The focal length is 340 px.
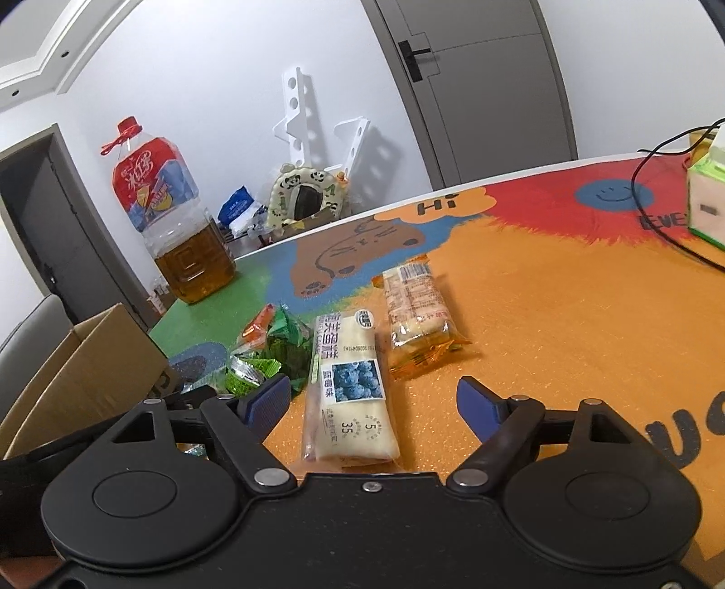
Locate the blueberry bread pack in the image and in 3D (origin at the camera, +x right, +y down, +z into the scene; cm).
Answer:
[349,384], at (-1.2, 4.5, 17.5)

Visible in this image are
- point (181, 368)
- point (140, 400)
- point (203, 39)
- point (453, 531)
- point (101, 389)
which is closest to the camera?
point (453, 531)

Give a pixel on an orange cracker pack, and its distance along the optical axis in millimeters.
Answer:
(414, 312), 208 millimeters

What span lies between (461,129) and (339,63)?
0.719 meters

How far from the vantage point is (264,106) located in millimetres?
1582

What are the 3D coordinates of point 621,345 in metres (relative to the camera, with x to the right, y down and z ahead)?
(0.142, 0.026, 0.153)

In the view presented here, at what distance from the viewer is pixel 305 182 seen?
4.920 feet

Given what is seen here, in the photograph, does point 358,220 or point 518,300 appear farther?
point 358,220

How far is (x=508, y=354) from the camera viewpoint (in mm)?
185

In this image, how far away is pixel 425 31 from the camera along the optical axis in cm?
126.0

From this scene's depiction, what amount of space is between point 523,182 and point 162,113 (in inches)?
87.57

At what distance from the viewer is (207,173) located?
6.094 feet

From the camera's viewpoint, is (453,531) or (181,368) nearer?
(453,531)

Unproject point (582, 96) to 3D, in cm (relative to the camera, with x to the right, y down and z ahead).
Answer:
(97.7, -93.9, 113.3)

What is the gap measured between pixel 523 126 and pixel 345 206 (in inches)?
40.54

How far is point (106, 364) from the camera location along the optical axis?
0.206 metres

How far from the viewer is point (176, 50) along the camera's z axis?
1358 millimetres

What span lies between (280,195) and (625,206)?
1.510 m

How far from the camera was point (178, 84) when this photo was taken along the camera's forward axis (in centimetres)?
149.7
